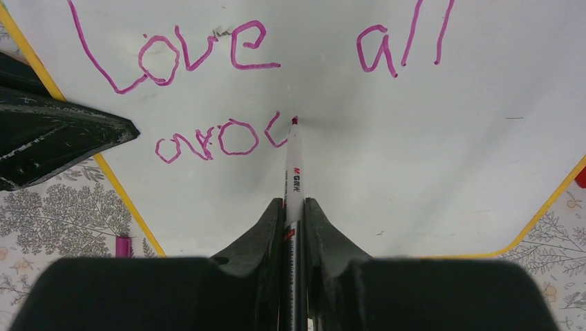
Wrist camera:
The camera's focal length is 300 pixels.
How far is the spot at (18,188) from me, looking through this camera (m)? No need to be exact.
0.19 m

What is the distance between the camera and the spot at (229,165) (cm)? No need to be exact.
21 cm

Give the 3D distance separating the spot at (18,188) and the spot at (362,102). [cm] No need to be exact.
22 cm

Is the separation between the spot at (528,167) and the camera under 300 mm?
yes

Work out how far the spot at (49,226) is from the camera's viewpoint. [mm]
336 mm

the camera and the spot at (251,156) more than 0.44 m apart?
no

